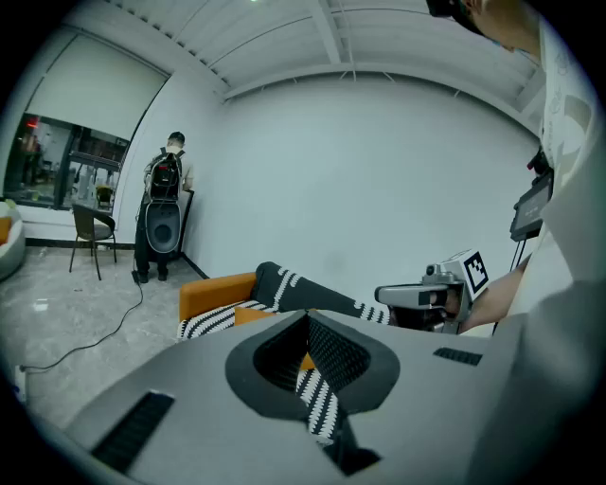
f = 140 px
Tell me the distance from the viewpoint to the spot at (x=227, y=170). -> 1.424 m
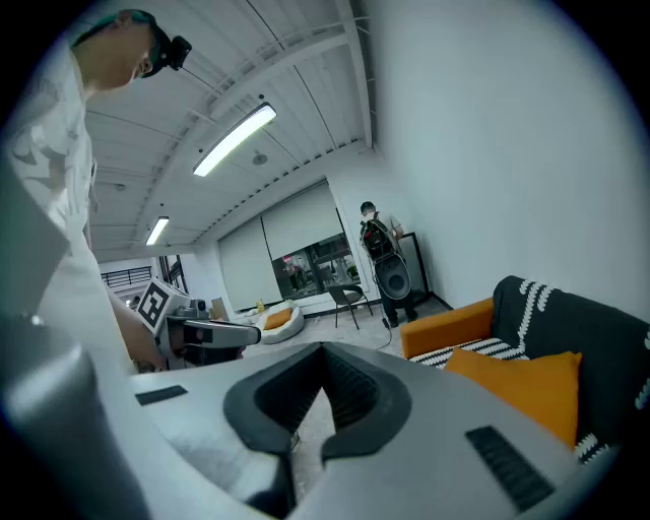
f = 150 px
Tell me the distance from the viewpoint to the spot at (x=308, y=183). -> 2.529 m
